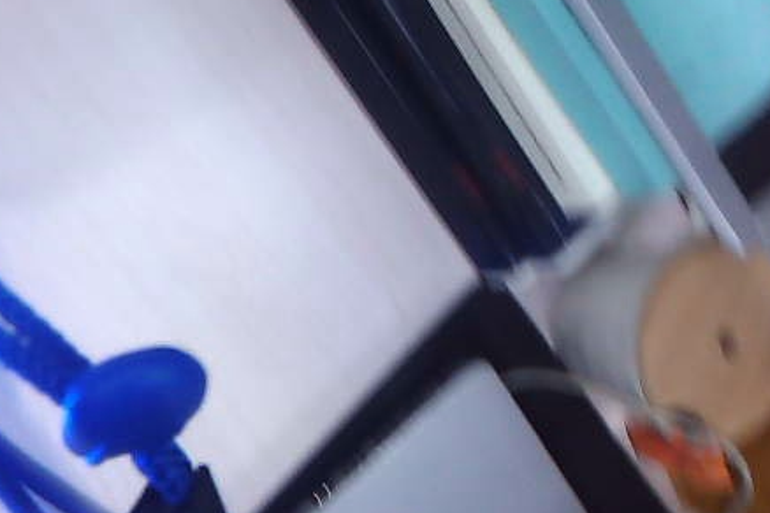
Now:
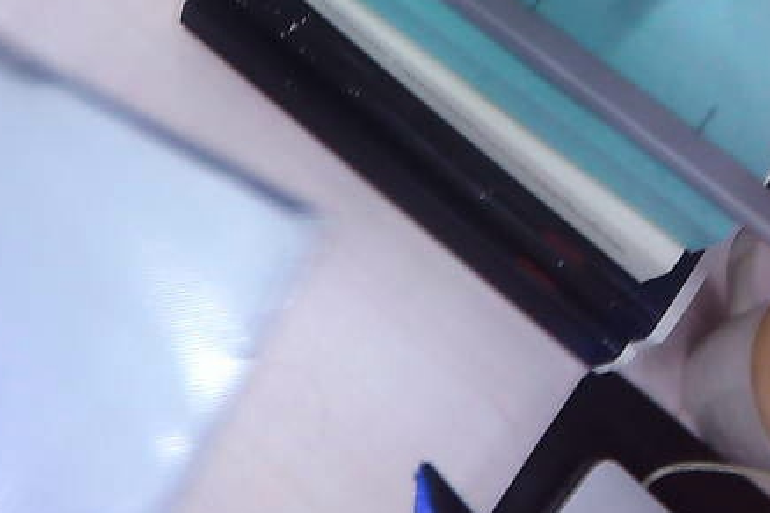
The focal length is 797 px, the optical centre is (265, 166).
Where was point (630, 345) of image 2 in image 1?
[526, 259]
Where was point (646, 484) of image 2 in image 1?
[504, 382]
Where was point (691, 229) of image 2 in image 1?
[635, 173]
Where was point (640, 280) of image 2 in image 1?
[566, 209]
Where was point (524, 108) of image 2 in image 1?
[531, 23]
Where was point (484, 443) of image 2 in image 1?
[379, 328]
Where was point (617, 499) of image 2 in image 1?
[487, 396]
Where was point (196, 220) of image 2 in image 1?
[146, 53]
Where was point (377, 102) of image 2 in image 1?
out of view
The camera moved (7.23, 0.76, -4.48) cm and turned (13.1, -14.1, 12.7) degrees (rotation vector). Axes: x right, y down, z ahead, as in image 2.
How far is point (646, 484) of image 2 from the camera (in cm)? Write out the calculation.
In image 1: (504, 382)
Lens distortion: small
Without the rotation = (504, 382) rotated by (-13.1, 14.1, -12.7) degrees = (853, 539)
Parallax in x = 853 - 646 = 207 px
Pixels from centre = 853 - 265 = 588 px
Depth = (focal length · move right - pixels from centre · move ahead) / parallax = (797 · 7.23 - 588 · (-4.48)) / 207 = (5762.31 - (-2634.24)) / 207 = 8396.55 / 207 = 40.6 cm
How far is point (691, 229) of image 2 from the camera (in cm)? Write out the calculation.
In image 1: (635, 173)
Lens distortion: small
Without the rotation = (635, 173) rotated by (-13.1, 14.1, -12.7) degrees = (932, 252)
Parallax in x = 932 - 691 = 241 px
Pixels from centre = 932 - 265 = 667 px
Depth = (focal length · move right - pixels from centre · move ahead) / parallax = (797 · 7.23 - 667 · (-4.48)) / 241 = (5762.31 - (-2988.16)) / 241 = 8750.47 / 241 = 36.3 cm
